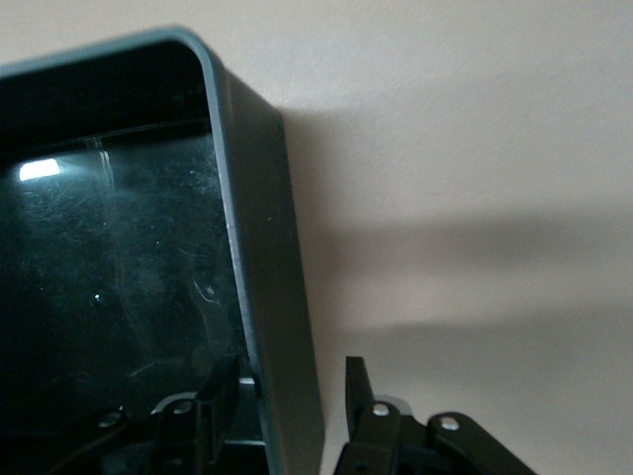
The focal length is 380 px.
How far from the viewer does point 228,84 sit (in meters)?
0.13

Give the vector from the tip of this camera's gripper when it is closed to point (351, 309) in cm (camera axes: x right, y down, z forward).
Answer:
(3.1, -1.7, 7.2)

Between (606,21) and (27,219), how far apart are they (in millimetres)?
373

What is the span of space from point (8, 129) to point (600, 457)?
0.38m

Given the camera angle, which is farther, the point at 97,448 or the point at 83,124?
the point at 83,124

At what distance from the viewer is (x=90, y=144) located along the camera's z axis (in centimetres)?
25.3

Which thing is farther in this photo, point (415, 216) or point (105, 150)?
point (105, 150)

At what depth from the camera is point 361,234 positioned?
8.92 inches

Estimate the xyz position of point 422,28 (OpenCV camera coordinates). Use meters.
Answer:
(0.055, -0.111, 0.200)

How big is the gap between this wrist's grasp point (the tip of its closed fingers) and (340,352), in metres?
0.08

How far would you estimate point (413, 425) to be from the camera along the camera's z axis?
0.12 meters

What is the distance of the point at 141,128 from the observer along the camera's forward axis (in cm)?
24.0

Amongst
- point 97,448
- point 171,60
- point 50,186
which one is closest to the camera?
point 97,448

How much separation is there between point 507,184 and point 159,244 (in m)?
0.22

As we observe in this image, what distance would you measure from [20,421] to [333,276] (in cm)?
29.4

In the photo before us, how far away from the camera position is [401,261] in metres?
0.22

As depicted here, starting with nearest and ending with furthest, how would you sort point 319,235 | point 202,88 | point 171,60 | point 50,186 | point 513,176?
point 171,60
point 202,88
point 513,176
point 319,235
point 50,186

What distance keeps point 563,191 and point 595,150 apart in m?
0.02

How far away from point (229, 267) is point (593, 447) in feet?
0.78

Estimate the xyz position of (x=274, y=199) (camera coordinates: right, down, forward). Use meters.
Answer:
(-0.022, -0.019, 0.187)

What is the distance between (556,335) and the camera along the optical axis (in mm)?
210

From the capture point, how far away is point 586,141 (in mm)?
191

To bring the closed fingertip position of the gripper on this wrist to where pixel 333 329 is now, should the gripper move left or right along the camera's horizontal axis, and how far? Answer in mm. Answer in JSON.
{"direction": "right", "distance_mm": 20}

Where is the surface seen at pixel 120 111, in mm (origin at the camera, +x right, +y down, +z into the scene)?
(-105, -68, 201)

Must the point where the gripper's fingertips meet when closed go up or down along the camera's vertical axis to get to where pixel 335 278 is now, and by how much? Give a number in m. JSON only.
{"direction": "up", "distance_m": 0.036}

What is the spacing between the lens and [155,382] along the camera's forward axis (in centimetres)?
27.6

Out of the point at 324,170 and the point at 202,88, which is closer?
the point at 202,88
